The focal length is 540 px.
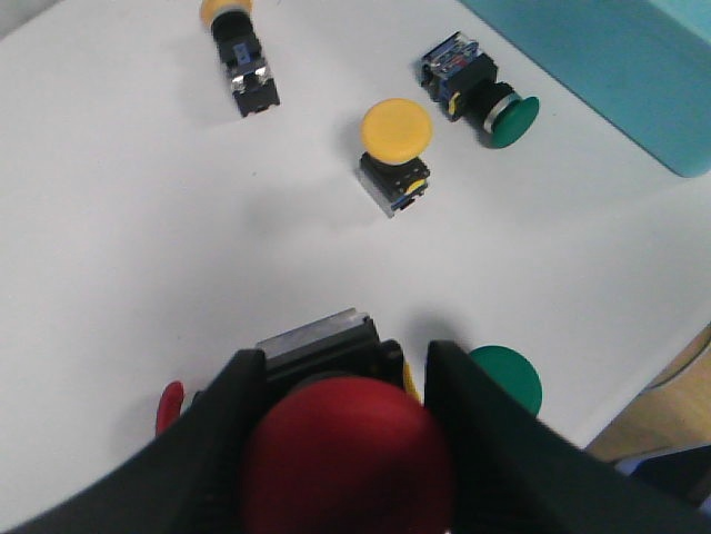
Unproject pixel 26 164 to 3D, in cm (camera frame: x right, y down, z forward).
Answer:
(-23.1, -5.5, 38.4)

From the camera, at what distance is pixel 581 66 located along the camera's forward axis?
1.128 ft

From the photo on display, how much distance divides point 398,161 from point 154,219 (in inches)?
6.92

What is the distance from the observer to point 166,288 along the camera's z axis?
34.7 cm

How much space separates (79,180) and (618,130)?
1.193ft

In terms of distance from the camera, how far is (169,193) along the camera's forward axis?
37.1 cm

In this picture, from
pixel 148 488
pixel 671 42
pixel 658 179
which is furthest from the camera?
pixel 658 179

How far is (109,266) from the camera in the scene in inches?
13.94

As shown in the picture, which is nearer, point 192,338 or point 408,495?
point 408,495

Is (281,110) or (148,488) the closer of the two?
(148,488)

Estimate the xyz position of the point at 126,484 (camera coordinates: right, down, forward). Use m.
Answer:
(-0.029, 0.030, 0.069)

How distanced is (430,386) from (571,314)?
234 mm

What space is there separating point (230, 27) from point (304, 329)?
29.8 cm

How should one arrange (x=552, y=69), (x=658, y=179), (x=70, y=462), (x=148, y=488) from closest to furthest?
1. (x=148, y=488)
2. (x=70, y=462)
3. (x=658, y=179)
4. (x=552, y=69)

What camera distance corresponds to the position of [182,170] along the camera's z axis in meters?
0.377

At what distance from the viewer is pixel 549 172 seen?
35.3cm

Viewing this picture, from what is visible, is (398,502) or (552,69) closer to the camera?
(398,502)

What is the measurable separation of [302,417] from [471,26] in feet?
1.219

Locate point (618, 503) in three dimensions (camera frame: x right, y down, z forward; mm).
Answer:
(30, 30, 64)

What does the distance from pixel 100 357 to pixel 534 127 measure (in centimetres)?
31.3

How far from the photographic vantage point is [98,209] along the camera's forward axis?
36.9cm

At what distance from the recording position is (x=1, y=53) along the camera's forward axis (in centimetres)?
41.9

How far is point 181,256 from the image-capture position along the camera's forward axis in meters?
0.354
